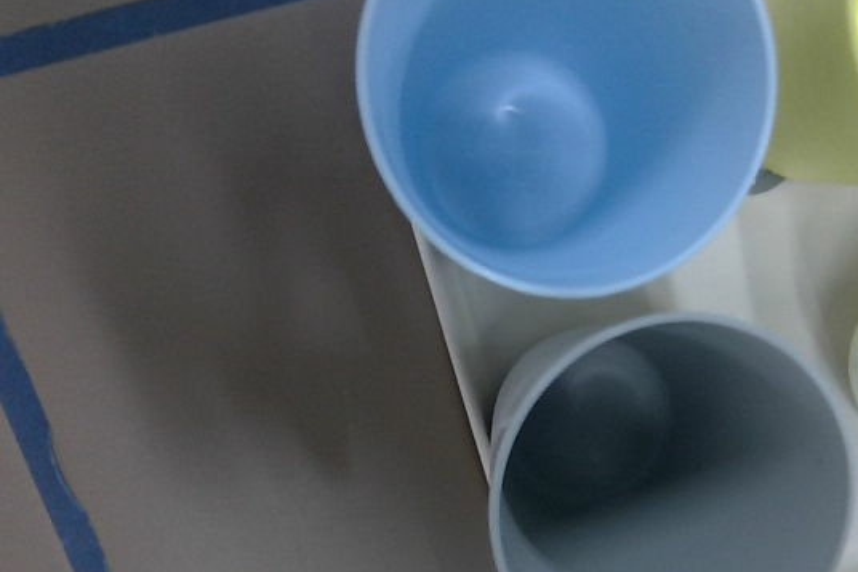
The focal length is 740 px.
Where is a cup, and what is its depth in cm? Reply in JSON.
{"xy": [567, 135], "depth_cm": 20.9}
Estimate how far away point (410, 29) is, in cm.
14.8
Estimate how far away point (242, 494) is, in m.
0.216
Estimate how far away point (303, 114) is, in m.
0.203
